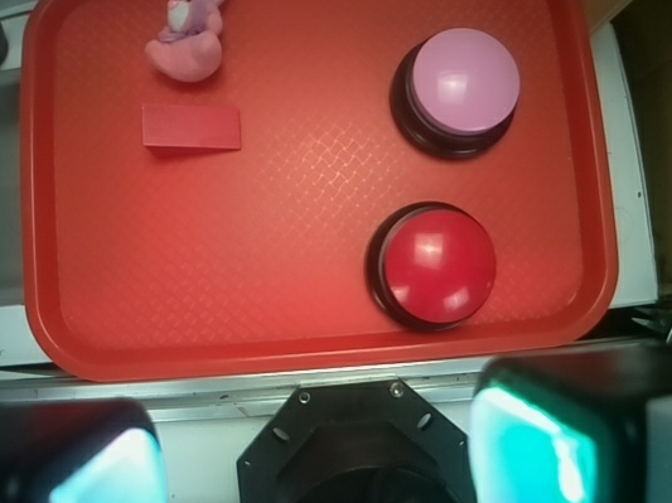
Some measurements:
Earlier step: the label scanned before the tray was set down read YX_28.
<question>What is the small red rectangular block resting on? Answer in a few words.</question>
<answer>A red tray</answer>
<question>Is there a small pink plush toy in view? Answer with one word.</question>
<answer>Yes</answer>
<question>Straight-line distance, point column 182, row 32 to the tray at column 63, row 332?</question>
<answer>They're about 230 mm apart.</answer>
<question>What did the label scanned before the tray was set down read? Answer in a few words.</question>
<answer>YX_28</answer>
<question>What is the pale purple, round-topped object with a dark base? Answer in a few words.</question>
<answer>A push button</answer>
